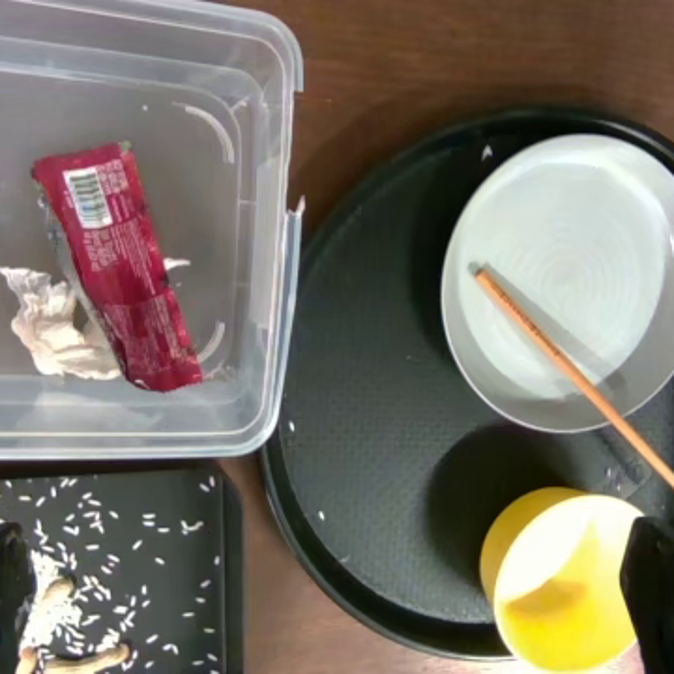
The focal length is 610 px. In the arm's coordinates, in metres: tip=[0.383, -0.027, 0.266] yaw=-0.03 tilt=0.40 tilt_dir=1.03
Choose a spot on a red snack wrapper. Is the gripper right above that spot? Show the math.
Red snack wrapper: at (117, 264)
Spot straight below the gripper: (239, 349)
Error right in the picture ≈ -0.063 m
Error up in the picture ≈ 0.046 m
Picture right, in the arm's axes = (cos(yaw), sin(yaw)) = (cos(-0.03), sin(-0.03)) = (1.000, -0.030)
Picture up, in the arm's axes = (-sin(yaw), cos(yaw)) = (0.030, 1.000)
Move = error right * picture right + error up * picture up = -0.063 * (1.000, -0.030) + 0.046 * (0.030, 1.000) = (-0.062, 0.048) m
Target = tip + move = (0.383, -0.027) + (-0.062, 0.048) = (0.321, 0.021) m
Distance to move = sqrt((-0.062)^2 + 0.048^2) = 0.078 m
Lined up (within 0.02 m)? 0.078 >= 0.02, so no
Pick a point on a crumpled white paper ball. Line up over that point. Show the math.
Crumpled white paper ball: at (53, 326)
Spot straight below the gripper: (239, 349)
Error right in the picture ≈ -0.096 m
Error up in the picture ≈ 0.014 m
Picture right, in the arm's axes = (cos(yaw), sin(yaw)) = (cos(-0.03), sin(-0.03)) = (1.000, -0.030)
Picture up, in the arm's axes = (-sin(yaw), cos(yaw)) = (0.030, 1.000)
Move = error right * picture right + error up * picture up = -0.096 * (1.000, -0.030) + 0.014 * (0.030, 1.000) = (-0.096, 0.017) m
Target = tip + move = (0.383, -0.027) + (-0.096, 0.017) = (0.287, -0.010) m
Distance to move = sqrt((-0.096)^2 + 0.017^2) = 0.097 m
Lined up already (within 0.02 m)? 0.097 >= 0.02, so no
